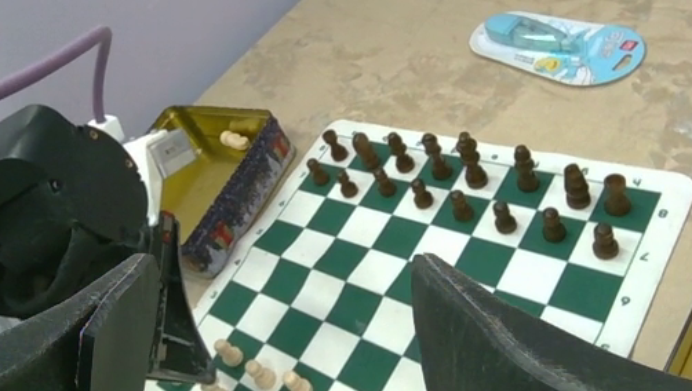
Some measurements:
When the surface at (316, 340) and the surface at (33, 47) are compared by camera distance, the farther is the surface at (33, 47).
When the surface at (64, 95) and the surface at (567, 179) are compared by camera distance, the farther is the surface at (64, 95).
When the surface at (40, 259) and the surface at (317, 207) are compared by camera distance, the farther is the surface at (317, 207).
